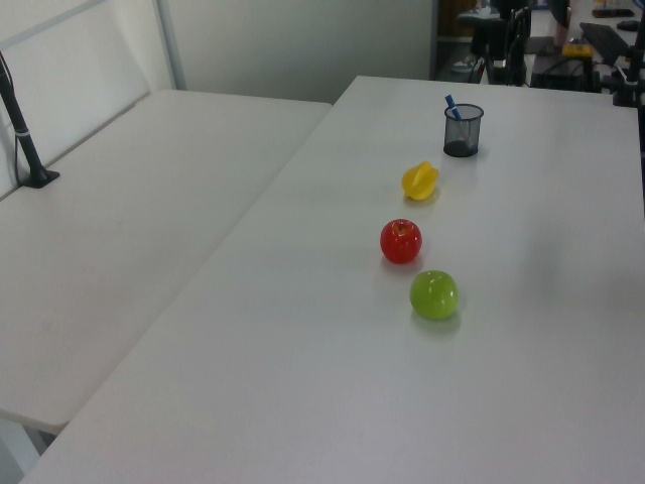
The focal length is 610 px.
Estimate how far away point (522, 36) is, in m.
1.061
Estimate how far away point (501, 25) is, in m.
0.974
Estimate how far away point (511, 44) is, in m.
1.004
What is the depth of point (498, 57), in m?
0.995
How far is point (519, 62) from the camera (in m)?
1.096
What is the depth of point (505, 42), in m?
0.983
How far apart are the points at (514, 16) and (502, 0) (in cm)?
3.4
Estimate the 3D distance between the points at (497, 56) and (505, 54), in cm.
1.3
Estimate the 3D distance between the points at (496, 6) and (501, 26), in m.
0.047
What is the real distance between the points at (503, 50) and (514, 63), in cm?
12.9
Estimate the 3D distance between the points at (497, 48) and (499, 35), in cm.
2.9
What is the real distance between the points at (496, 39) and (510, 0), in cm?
6.4
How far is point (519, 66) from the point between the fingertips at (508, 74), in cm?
4.4
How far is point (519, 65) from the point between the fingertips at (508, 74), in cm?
4.4
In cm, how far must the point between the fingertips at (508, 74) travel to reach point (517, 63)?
4.4
